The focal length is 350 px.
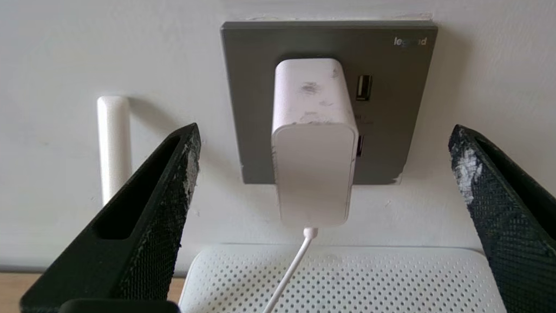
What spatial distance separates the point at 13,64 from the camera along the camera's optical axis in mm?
179

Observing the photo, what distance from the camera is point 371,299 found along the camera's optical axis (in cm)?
22.1

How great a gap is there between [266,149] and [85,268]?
12.4 centimetres

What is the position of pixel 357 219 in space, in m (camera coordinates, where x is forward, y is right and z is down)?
(0.231, 0.053, 0.042)

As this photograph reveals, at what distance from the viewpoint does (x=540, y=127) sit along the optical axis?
0.167 meters

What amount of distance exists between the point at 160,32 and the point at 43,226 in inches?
7.57

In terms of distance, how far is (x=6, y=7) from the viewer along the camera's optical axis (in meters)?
0.161

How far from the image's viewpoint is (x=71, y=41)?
0.546ft

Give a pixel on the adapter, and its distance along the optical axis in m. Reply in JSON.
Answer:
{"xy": [312, 142], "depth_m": 0.120}

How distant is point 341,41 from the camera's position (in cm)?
14.3

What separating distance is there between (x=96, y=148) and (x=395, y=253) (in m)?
0.206

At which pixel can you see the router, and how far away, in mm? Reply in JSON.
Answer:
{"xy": [350, 286], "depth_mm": 229}

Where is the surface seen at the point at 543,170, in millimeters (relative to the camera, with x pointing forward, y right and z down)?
(183, 146, 8)

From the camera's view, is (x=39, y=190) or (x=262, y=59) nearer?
(x=262, y=59)

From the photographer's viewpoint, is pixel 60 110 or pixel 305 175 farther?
pixel 60 110

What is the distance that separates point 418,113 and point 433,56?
3.0 cm

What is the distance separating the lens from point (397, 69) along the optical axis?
0.486 ft

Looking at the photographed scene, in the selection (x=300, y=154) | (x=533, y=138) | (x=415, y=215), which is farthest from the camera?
(x=415, y=215)

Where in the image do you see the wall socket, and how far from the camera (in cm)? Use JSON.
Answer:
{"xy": [409, 107], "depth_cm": 16.0}

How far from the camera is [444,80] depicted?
0.512 ft
